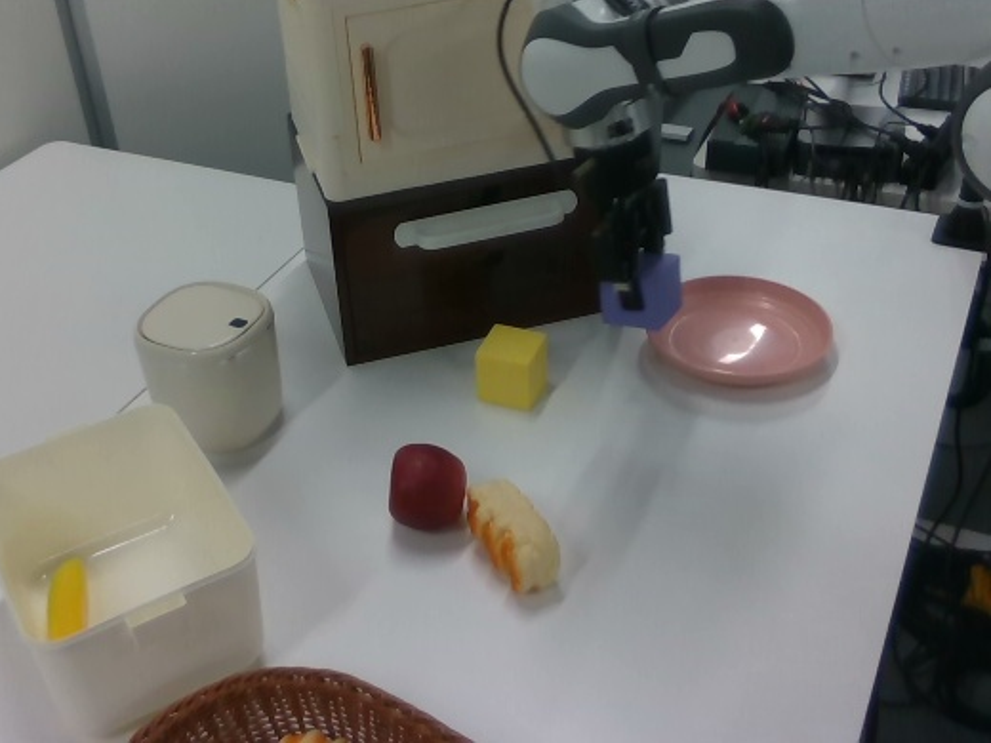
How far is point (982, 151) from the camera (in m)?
0.651
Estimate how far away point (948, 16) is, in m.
0.708
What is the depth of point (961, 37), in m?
0.713
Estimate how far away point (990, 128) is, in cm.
64.3
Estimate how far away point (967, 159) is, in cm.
66.8
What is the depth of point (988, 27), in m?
0.698
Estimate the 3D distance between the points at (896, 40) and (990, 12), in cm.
6.3
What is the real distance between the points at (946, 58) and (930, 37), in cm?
2.3
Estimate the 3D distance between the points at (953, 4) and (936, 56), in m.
0.046
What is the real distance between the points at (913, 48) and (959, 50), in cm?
2.7
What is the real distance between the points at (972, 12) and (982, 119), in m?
0.088
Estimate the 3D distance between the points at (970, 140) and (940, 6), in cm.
10.1
